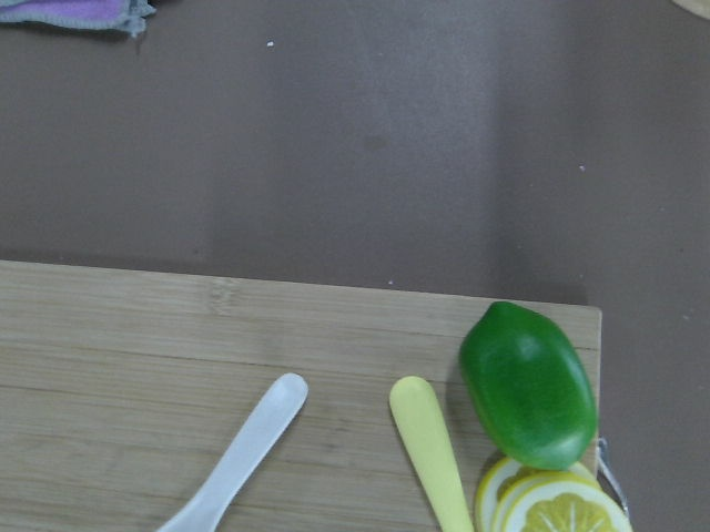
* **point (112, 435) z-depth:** 25 centimetres
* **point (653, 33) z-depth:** 28 centimetres
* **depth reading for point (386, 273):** 27 centimetres
